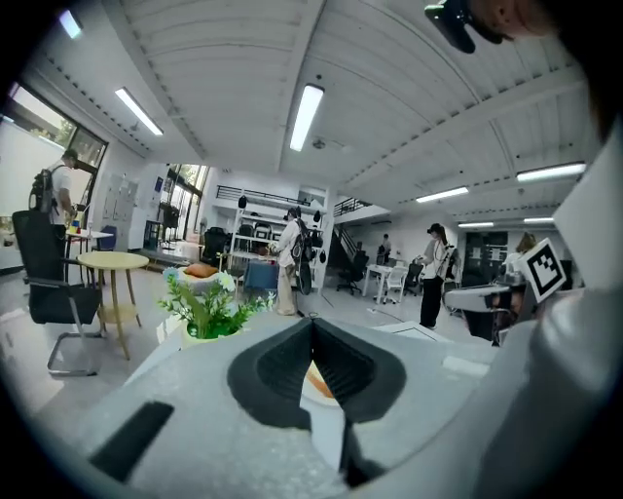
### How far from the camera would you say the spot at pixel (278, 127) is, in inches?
72.2

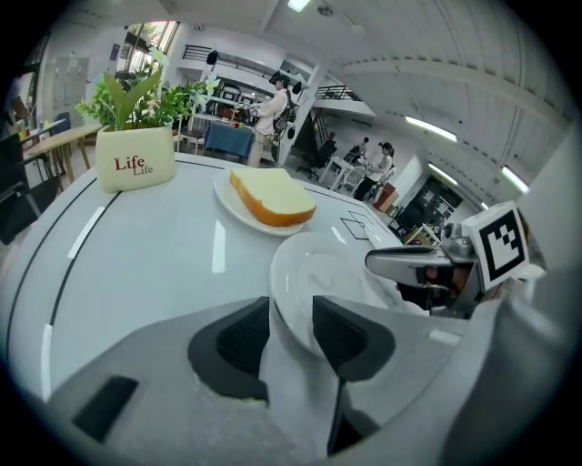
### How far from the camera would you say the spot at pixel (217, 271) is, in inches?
4.4

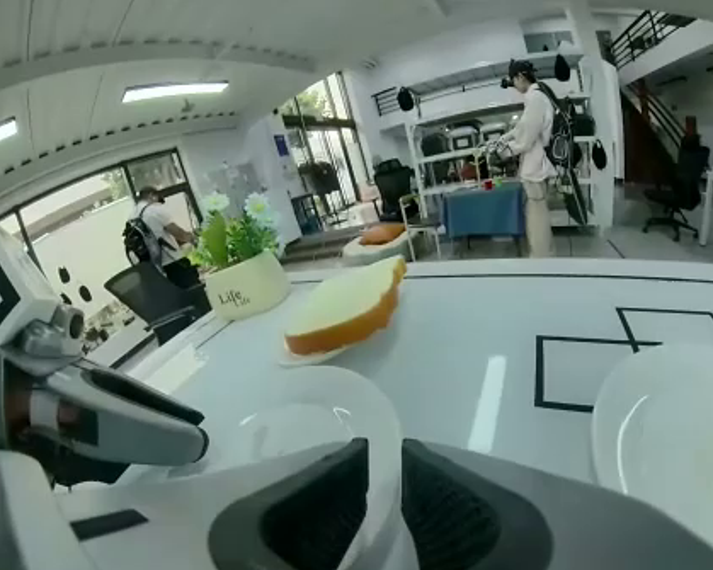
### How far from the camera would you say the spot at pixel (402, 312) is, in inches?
10.0

